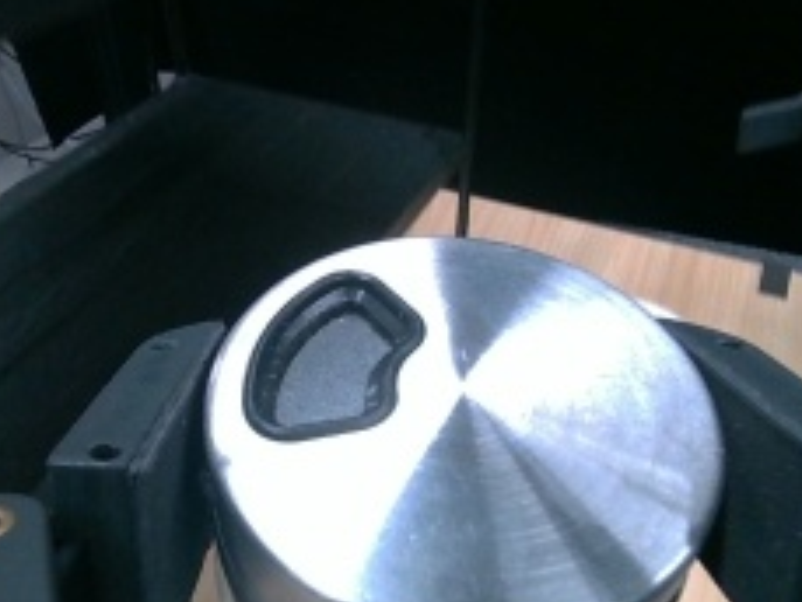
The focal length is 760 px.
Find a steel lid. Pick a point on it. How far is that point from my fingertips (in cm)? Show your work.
Where the fingertips would meet: at (422, 380), depth: about 11.4 cm
Steel lid: at (467, 453), depth: about 8.6 cm
Ahead = object depth - fingertip depth = 8.6 - 11.4 = -2.8 cm
Right of the fingertips: about 0.3 cm
Down from the fingertips: about 0.7 cm
Distance = sqrt(ahead^2 + right^2 + down^2) = sqrt((-2.8)^2 + 0.3^2 + 0.7^2) = 2.9 cm
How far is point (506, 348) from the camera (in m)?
0.10
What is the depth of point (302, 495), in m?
0.08
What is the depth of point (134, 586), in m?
0.08
